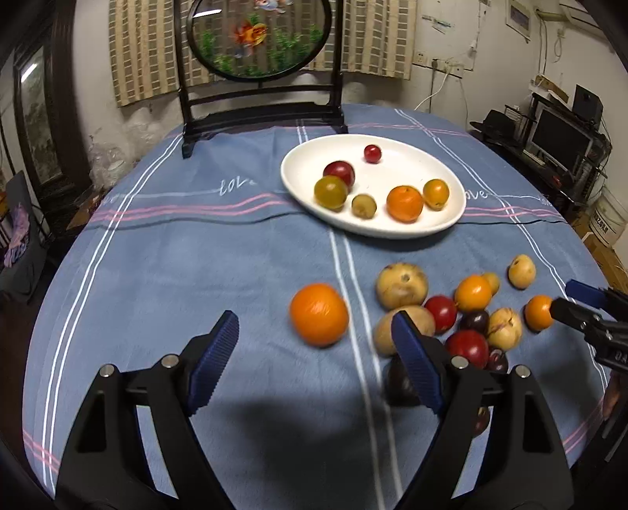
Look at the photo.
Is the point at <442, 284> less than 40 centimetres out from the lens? yes
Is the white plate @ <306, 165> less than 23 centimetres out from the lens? no
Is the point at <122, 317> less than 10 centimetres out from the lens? no
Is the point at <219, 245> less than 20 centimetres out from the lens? no
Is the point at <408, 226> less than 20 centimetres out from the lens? no
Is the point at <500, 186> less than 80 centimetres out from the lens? yes
